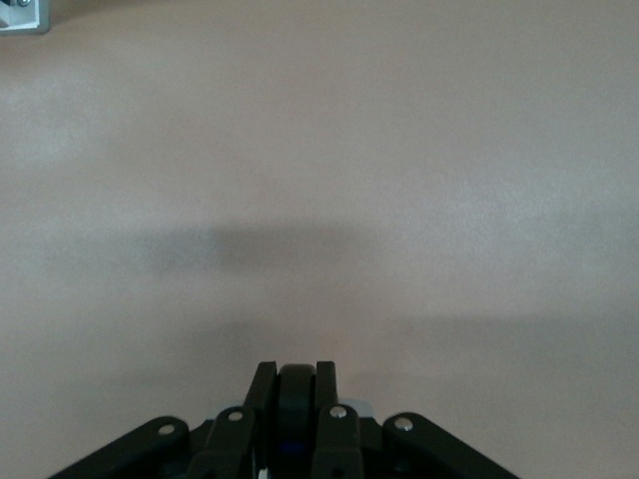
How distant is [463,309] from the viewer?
0.825 feet

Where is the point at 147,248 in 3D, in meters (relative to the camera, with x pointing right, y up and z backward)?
(-0.124, -0.006, -0.274)

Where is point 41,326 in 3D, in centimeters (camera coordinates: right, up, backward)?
(-20.7, -6.4, -28.3)

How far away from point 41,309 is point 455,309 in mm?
297

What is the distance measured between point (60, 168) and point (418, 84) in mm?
262

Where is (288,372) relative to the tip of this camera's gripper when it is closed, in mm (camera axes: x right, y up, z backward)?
(-2, 10, 17)

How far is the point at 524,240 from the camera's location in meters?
0.247

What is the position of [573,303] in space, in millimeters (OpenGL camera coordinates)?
(161, -40, -244)

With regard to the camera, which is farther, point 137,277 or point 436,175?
point 137,277

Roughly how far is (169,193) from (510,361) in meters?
0.257

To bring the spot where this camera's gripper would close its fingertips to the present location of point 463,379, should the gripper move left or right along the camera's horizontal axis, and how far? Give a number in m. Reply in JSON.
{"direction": "right", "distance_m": 0.104}

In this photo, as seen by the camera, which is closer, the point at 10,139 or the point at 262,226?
the point at 262,226

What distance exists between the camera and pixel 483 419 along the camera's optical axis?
0.820ft

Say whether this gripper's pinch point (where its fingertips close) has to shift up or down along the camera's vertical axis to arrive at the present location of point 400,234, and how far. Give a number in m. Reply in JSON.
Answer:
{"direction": "up", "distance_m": 0.064}

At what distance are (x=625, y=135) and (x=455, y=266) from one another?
0.439ft

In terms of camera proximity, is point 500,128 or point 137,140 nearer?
point 500,128

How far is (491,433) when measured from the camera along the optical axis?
0.818ft

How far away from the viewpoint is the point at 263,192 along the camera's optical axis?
0.265 m

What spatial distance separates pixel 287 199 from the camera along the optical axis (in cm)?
26.3

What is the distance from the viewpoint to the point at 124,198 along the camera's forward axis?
27.6 centimetres

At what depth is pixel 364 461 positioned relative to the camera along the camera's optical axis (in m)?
0.106

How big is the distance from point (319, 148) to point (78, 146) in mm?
177

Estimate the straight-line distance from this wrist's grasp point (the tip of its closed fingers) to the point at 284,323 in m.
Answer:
0.101

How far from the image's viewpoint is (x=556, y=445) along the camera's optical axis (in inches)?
9.65

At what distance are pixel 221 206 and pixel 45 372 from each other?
0.597 ft
